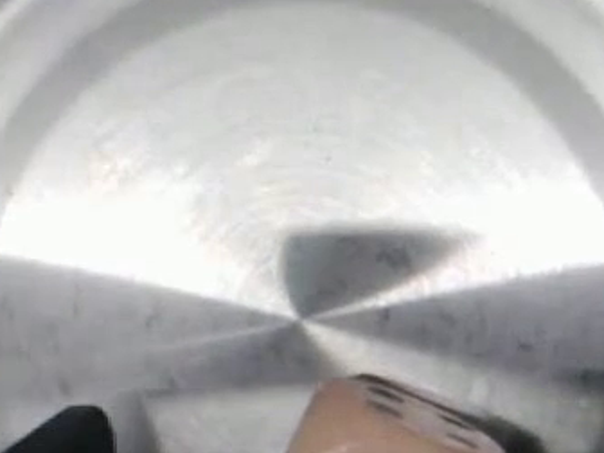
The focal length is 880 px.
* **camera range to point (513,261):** 5.4 inches
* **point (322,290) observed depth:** 5.5 inches
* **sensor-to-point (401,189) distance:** 5.5 inches
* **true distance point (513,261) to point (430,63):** 1.3 inches
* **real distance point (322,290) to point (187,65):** 1.7 inches
